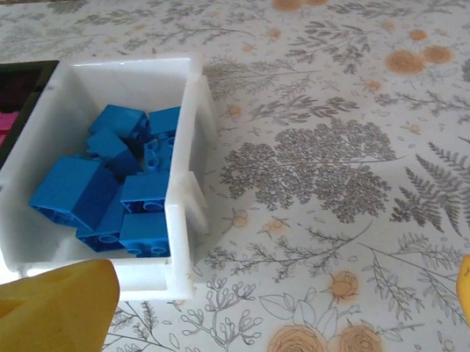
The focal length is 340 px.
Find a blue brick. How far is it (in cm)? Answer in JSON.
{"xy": [75, 195], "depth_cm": 21.9}
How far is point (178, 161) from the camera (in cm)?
21.8
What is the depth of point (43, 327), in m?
0.07
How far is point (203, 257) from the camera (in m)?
0.26
